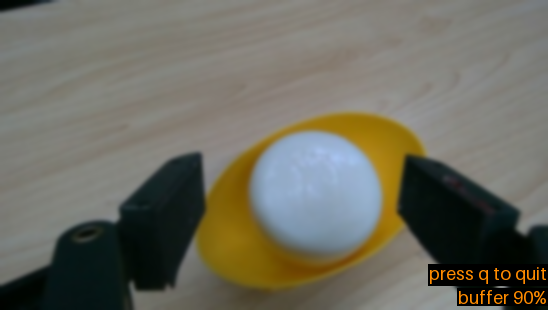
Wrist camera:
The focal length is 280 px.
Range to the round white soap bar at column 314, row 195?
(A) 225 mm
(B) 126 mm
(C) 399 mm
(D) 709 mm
B
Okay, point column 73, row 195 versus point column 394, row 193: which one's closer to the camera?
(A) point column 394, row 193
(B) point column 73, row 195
A
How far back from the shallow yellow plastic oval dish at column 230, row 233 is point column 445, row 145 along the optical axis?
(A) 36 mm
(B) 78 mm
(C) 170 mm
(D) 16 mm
B
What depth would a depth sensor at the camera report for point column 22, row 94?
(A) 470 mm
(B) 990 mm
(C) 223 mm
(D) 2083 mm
C
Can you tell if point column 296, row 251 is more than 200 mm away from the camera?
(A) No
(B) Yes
A
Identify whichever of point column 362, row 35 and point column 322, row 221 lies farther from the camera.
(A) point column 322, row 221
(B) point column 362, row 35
B
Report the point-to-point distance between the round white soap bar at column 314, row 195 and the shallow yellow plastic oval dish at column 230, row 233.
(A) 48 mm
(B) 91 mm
A
